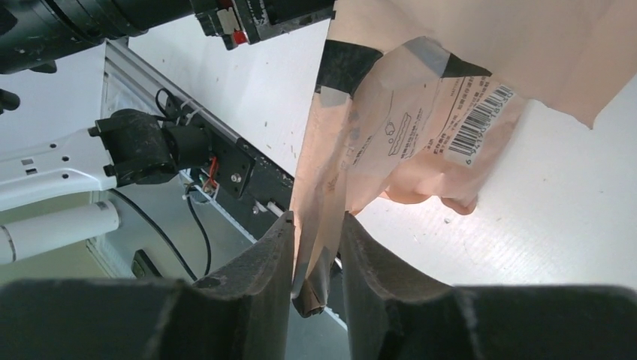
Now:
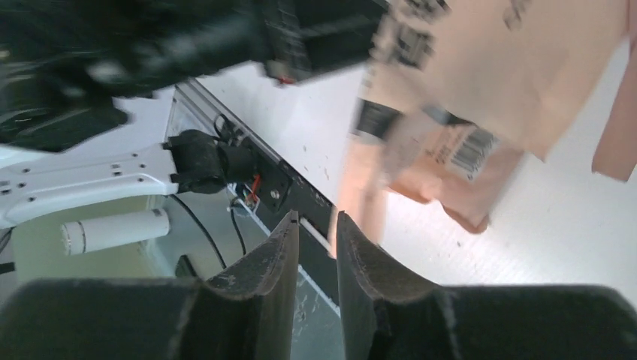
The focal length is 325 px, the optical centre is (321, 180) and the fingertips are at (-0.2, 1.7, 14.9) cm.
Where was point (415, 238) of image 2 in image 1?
[397, 217]
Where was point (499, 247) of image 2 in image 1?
[491, 222]
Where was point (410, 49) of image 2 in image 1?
out of view
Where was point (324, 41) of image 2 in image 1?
out of view
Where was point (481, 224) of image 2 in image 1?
[472, 202]
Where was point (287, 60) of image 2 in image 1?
[237, 7]
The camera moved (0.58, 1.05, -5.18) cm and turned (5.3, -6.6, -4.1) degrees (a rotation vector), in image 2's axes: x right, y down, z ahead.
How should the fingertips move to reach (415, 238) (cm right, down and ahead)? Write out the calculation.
Same point in image 1: (397, 217)
Lens distortion: small
Corrected for the turn = (397, 217) rotated by (-5.3, 6.6, 4.1) degrees = (435, 257)
Shift in x = 435 - 415 = 20 px
Pixels from centre = 435 - 321 = 114 px
Depth = (focal length * move right - pixels from centre * move ahead) / shift = (325 * 0.58 - 114 * (-5.18)) / 20 = (188.5 - (-590.52)) / 20 = 779.02 / 20 = 39.0 cm
Right of the camera = (x - centre x) * depth / focal length = (415 - 321) * 39.0 / 325 = 11.3 cm
Down from the camera = (y - centre y) * depth / focal length = (238 - 180) * 39.0 / 325 = 7.0 cm
Offset = (right, down, depth) - fingertips = (11.3, 7.0, 39.0) - (-0.2, 1.7, 14.9) = (11.5, 5.3, 24.1) cm
Between the fingers? no
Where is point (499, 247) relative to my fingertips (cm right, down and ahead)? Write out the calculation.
Same point in image 1: (491, 222)
Lens distortion: small
Corrected for the turn = (491, 222) rotated by (-5.3, 6.6, 4.1) degrees = (541, 272)
Shift in x = 541 - 499 = 42 px
Pixels from centre = 541 - 321 = 220 px
Depth = (focal length * move right - pixels from centre * move ahead) / shift = (325 * 0.58 - 220 * (-5.18)) / 42 = (188.5 - (-1139.6)) / 42 = 1328.1 / 42 = 31.6 cm
Right of the camera: about 17.5 cm
Down from the camera: about 6.7 cm
Offset = (right, down, depth) - fingertips = (17.5, 6.7, 31.6) - (-0.2, 1.7, 14.9) = (17.7, 5.0, 16.7) cm
Between the fingers? no
